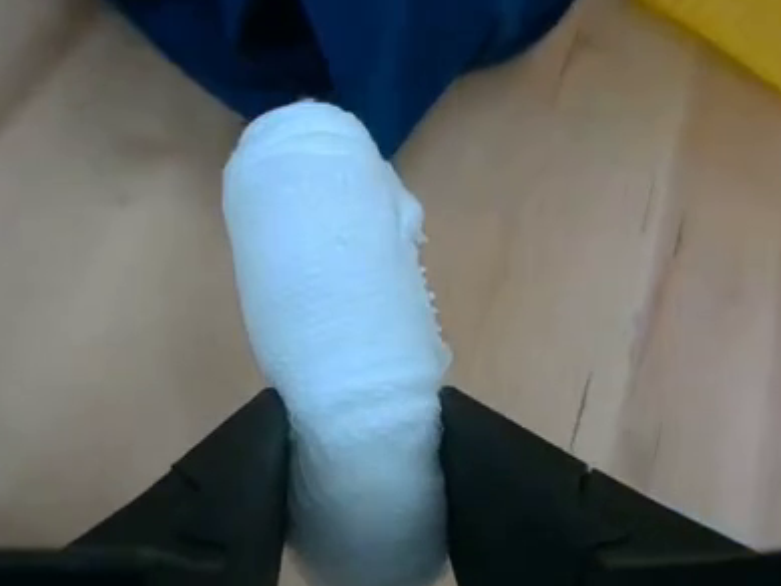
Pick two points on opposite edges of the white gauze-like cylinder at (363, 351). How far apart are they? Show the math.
True size: about 2.9 cm
Edges: (263, 371), (440, 337)
Apparent size = sqrt((440 - 263)^2 + (371 - 337)^2) = 180 px
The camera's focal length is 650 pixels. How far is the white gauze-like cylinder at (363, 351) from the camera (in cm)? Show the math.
Depth = focal length * true size / apparent size = 650 * 2.9 / 180 = 10.5 cm
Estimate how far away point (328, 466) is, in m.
0.094
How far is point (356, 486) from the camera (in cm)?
9.3
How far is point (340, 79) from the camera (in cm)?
14.2
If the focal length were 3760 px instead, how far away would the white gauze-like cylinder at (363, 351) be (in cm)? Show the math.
Depth = focal length * true size / apparent size = 3760 * 2.9 / 180 = 60.6 cm
